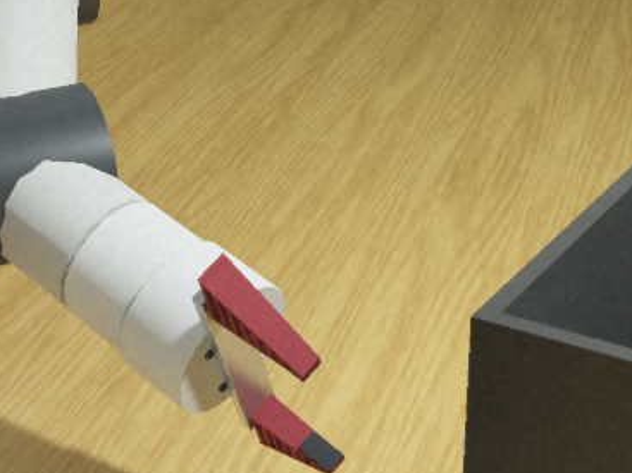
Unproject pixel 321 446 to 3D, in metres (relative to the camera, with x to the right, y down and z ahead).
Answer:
(0.002, 0.094, 0.614)

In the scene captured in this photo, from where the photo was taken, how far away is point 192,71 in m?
1.239

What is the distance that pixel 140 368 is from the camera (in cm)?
58.1

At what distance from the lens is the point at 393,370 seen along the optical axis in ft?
2.555

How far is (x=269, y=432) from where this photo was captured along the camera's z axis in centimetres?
63.4

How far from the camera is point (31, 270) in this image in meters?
0.610

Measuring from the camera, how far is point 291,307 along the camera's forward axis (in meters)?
0.845

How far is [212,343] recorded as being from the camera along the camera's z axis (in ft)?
1.833

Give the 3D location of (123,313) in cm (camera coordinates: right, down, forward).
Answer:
(-8.2, 3.3, 57.7)

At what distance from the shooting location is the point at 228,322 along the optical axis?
53.3 cm

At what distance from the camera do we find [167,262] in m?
0.575
